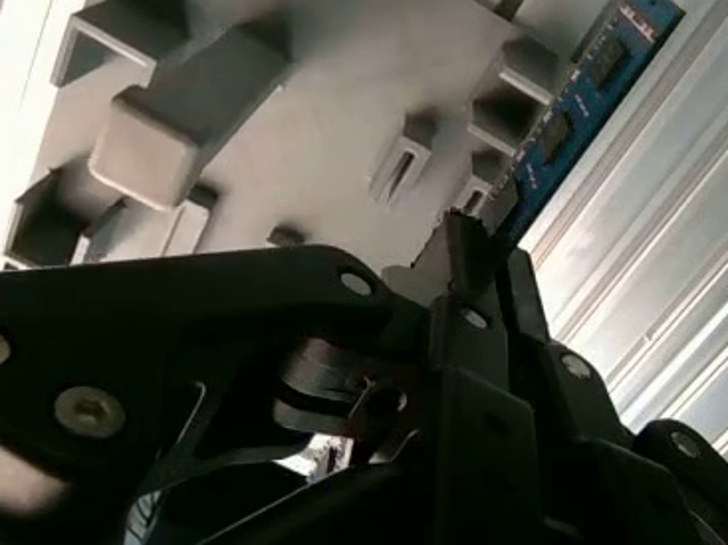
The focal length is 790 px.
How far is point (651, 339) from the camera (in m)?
0.421
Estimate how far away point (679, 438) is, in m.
0.125
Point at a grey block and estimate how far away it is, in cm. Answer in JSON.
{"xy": [139, 26], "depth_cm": 33.3}
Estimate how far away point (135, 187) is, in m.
0.238
